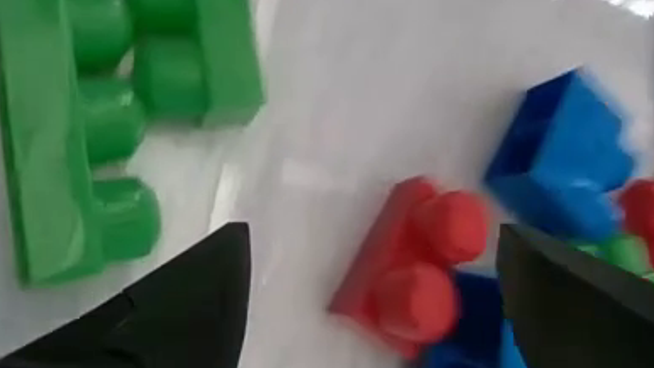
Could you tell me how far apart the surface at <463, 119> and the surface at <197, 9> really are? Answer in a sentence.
The distance from the surface at <463, 119> to the surface at <197, 9> is 0.138 metres.
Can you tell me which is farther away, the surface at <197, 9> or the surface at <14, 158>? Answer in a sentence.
Of the surface at <197, 9> and the surface at <14, 158>, the more distant from the viewpoint is the surface at <197, 9>.
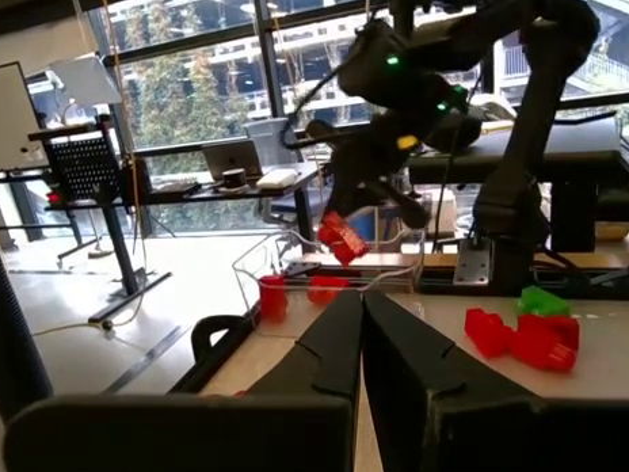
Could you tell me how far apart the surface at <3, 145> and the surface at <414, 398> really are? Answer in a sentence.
The distance from the surface at <3, 145> to the surface at <414, 398> is 4.340 metres.
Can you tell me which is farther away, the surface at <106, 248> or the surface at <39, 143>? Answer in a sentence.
Of the surface at <106, 248> and the surface at <39, 143>, the more distant from the viewpoint is the surface at <106, 248>.
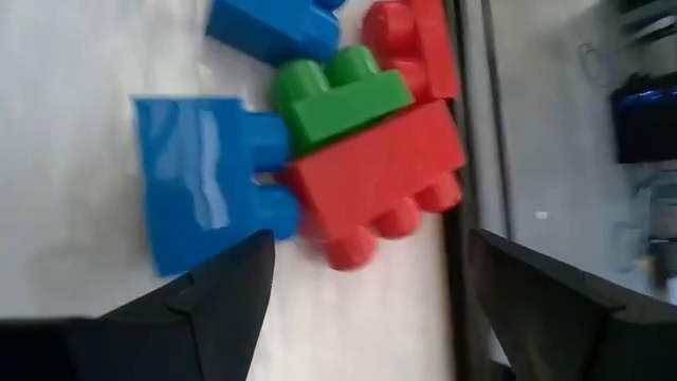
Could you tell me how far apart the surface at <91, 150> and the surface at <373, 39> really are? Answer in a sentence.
The distance from the surface at <91, 150> to the surface at <373, 39> is 0.147 metres.
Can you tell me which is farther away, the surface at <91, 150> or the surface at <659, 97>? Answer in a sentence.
Of the surface at <91, 150> and the surface at <659, 97>, the more distant from the viewpoint is the surface at <659, 97>.
